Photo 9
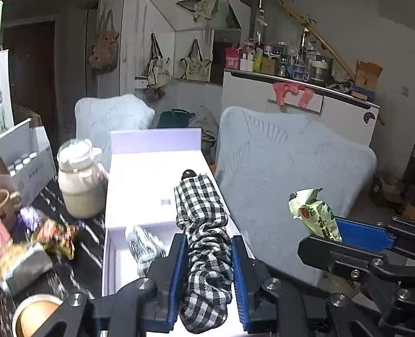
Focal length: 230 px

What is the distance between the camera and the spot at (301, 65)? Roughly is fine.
around 1493mm
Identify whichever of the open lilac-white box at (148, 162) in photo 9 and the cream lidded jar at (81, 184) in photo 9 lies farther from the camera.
the open lilac-white box
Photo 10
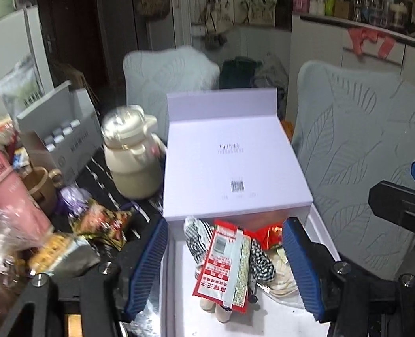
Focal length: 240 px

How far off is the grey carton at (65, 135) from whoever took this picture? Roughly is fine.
around 483mm
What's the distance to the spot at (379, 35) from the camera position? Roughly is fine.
around 930mm
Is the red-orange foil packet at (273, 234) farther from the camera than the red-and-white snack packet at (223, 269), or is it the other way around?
the red-orange foil packet
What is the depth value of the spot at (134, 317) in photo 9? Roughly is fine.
around 58mm
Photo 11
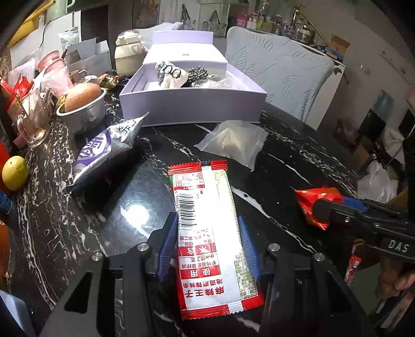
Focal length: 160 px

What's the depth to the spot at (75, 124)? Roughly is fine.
around 175mm
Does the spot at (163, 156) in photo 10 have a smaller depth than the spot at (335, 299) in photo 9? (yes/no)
no
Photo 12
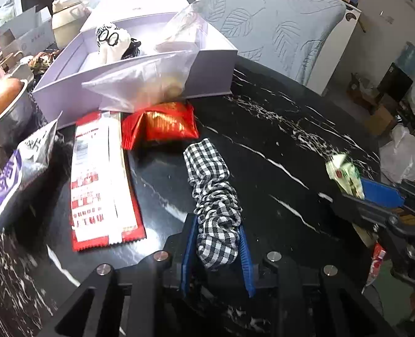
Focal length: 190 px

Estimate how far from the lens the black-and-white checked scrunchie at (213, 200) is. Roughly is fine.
around 112mm
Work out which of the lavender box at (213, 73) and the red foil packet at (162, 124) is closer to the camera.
the red foil packet
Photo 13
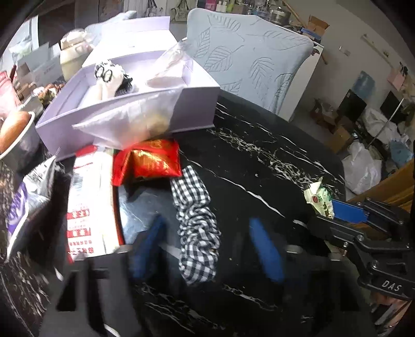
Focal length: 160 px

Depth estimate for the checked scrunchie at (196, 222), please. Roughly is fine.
around 102mm
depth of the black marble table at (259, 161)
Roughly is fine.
around 178mm
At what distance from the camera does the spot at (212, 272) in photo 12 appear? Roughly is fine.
around 112mm
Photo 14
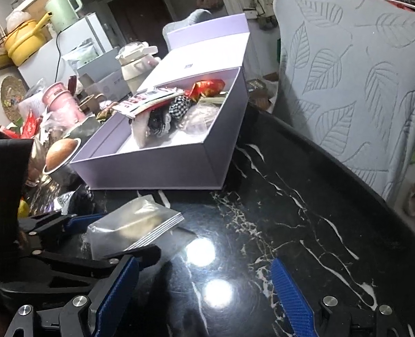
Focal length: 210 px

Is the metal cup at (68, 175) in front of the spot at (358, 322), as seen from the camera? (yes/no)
no
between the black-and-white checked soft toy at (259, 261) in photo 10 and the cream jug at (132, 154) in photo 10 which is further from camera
the cream jug
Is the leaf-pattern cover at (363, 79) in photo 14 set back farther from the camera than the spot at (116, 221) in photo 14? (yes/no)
yes
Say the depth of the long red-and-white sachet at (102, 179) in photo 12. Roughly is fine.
around 131mm
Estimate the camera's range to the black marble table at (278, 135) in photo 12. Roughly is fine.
around 183mm
